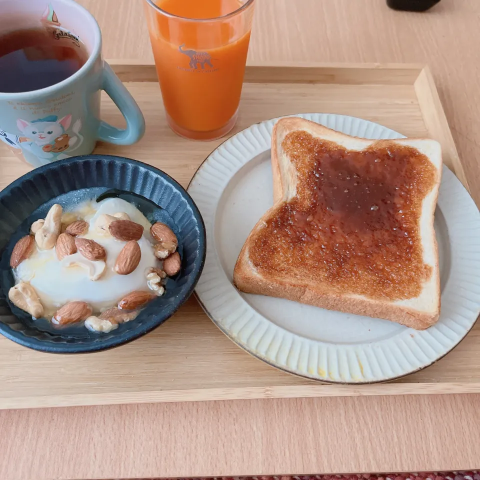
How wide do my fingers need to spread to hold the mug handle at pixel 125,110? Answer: 28 mm
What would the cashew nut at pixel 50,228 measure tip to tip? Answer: 27 mm
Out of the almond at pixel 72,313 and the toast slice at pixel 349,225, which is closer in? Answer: The almond
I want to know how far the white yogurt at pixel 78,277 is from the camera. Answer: 362 mm
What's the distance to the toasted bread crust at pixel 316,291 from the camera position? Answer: 404 mm
